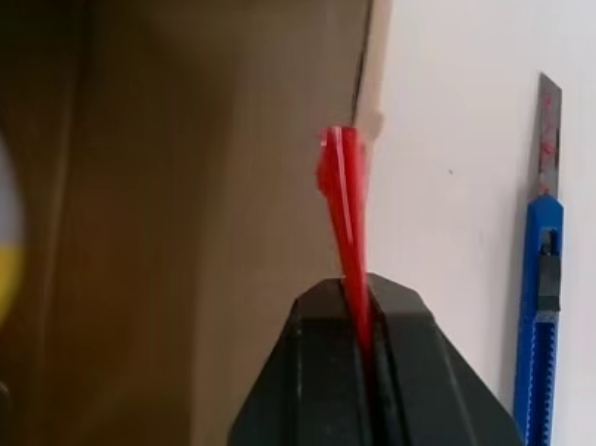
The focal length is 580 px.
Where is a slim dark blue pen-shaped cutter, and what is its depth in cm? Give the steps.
Location: (537, 337)
Endpoints: (523, 281), (559, 283)
Size in the image = √((559 - 523)² + (283 - 281)²) = 36 px
Real size ≈ 1.2 cm
Distance from the camera = focal length × real size / size in the image = 580 × 1.2 / 36 = 19.3 cm
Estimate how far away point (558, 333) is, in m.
0.20
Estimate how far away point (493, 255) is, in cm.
20.7
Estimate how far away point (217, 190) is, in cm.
17.4
